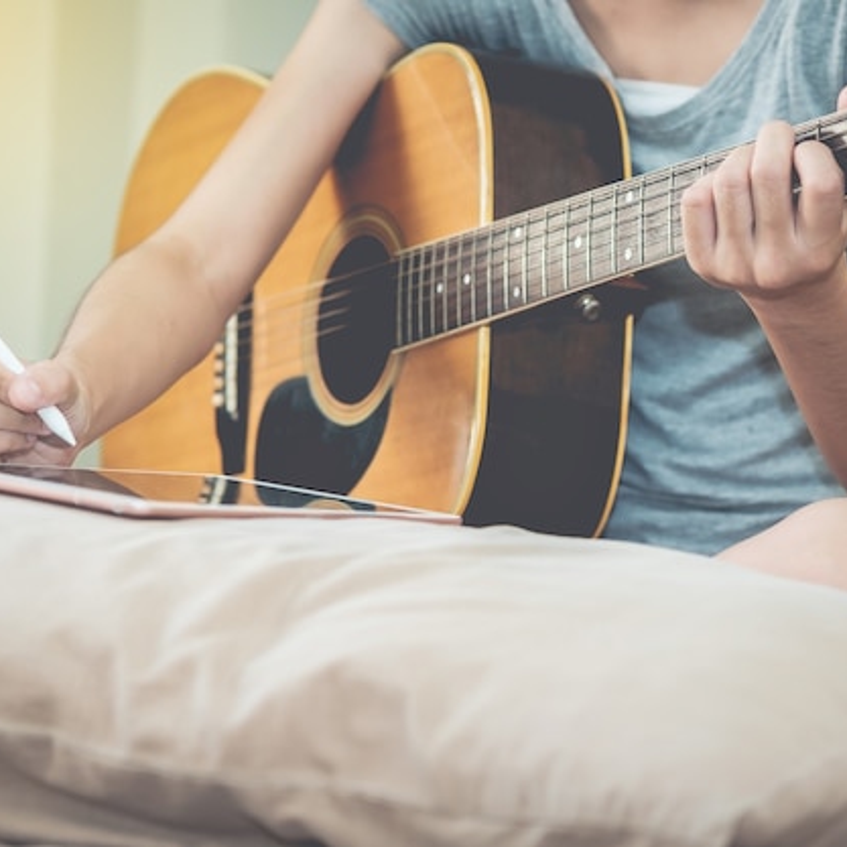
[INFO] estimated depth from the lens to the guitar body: 143 cm
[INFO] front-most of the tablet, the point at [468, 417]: The tablet
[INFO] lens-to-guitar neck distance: 129 cm
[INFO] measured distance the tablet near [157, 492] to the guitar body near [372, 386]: 44 cm
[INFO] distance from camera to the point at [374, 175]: 148 cm
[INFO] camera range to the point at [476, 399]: 134 cm
